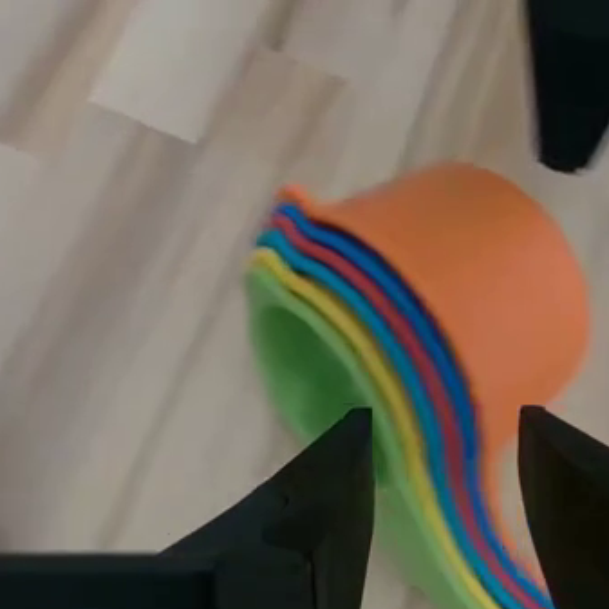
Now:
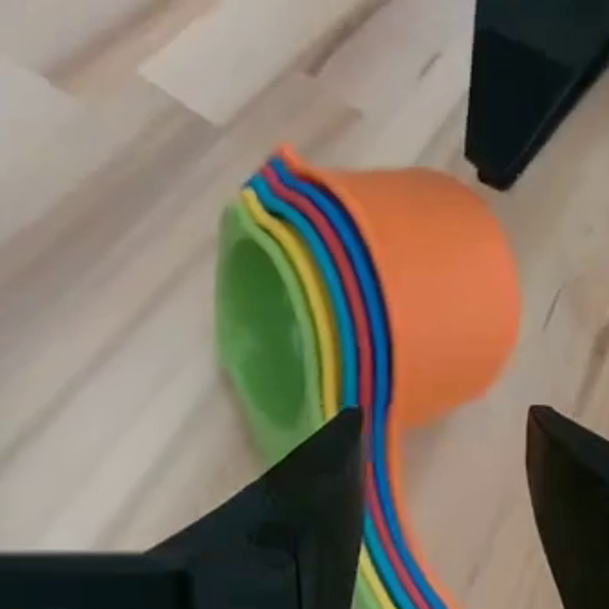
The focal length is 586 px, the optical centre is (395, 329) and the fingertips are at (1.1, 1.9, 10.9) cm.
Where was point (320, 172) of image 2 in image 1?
[339, 212]
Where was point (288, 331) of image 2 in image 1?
[348, 390]
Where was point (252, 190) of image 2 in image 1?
[270, 249]
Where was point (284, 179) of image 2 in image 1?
[304, 231]
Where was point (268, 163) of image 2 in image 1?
[279, 211]
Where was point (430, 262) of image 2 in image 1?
[489, 288]
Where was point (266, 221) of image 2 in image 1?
[295, 283]
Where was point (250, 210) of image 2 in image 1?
[274, 273]
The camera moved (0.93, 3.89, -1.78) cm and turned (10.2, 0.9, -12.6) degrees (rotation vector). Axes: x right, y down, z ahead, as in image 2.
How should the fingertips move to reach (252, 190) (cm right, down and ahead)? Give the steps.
In image 1: (270, 249)
Lens distortion: small
With the camera's turn undone = (270, 249) rotated by (-10.2, -0.9, 12.6) degrees = (271, 327)
Shift in y = 327 − 190 = 137 px
Pixels from centre = 327 − 329 = -2 px
Depth = (focal length × move down − pixels from centre × move ahead) ÷ shift = (586 × 3.89 − (-2) × (-1.78)) ÷ 137 = (2279.54 − 3.56) ÷ 137 = 2275.98 ÷ 137 = 16.6 cm
Right of the camera = (x − centre x) × depth ÷ focal length = (252 − 395) × 16.6 ÷ 586 = -4.1 cm
Down from the camera = (y − centre y) × depth ÷ focal length = (190 − 329) × 16.6 ÷ 586 = -3.9 cm
Offset = (right, down, depth) − fingertips = (-4.1, -3.9, 16.6) − (1.1, 1.9, 10.9) = (-5.2, -5.8, 5.7) cm
Is that point where the fingertips would close? no
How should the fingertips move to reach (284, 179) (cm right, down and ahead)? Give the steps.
In image 1: (304, 231)
Lens distortion: small
With the camera's turn undone = (304, 231) rotated by (-10.2, -0.9, 12.6) degrees = (308, 317)
Shift in y = 317 − 179 = 138 px
Pixels from centre = 317 − 329 = -12 px
Depth = (focal length × move down − pixels from centre × move ahead) ÷ shift = (586 × 3.89 − (-12) × (-1.78)) ÷ 138 = (2279.54 − 21.36) ÷ 138 = 2258.18 ÷ 138 = 16.4 cm
Right of the camera = (x − centre x) × depth ÷ focal length = (284 − 395) × 16.4 ÷ 586 = -3.1 cm
Down from the camera = (y − centre y) × depth ÷ focal length = (179 − 329) × 16.4 ÷ 586 = -4.2 cm
Offset = (right, down, depth) − fingertips = (-3.1, -4.2, 16.4) − (1.1, 1.9, 10.9) = (-4.2, -6.1, 5.5) cm
Is that point where the fingertips would close? no
